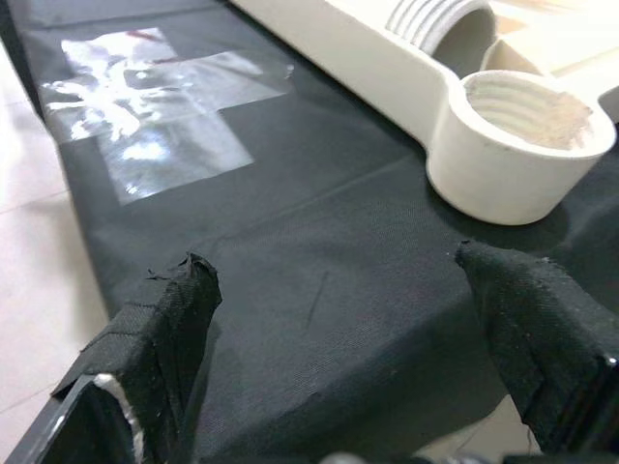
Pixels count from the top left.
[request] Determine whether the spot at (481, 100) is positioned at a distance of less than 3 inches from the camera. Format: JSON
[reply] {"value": false}
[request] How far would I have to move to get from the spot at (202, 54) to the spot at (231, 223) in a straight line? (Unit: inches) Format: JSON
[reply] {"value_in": 5.9}
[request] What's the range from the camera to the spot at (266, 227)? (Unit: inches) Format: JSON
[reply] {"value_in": 6.3}
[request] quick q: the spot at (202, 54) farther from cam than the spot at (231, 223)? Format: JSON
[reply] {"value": true}
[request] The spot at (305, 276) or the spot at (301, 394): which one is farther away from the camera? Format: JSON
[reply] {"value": "spot at (305, 276)"}
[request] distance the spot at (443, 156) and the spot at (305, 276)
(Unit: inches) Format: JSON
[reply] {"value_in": 3.3}
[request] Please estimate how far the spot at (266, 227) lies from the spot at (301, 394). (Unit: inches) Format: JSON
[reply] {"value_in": 2.7}
